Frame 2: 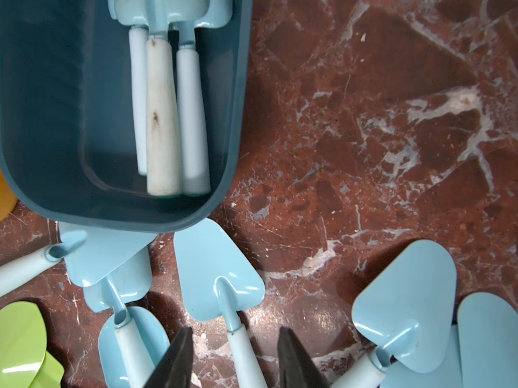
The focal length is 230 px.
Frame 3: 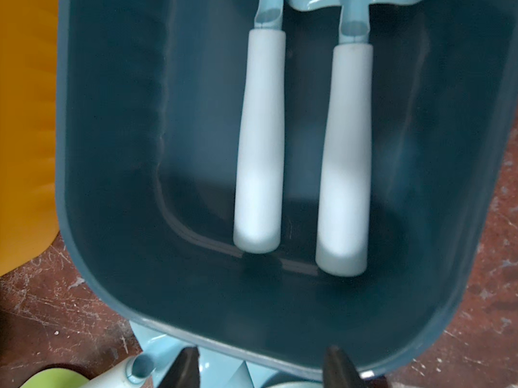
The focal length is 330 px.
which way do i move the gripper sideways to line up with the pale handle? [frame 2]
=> Left
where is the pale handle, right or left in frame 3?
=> Right
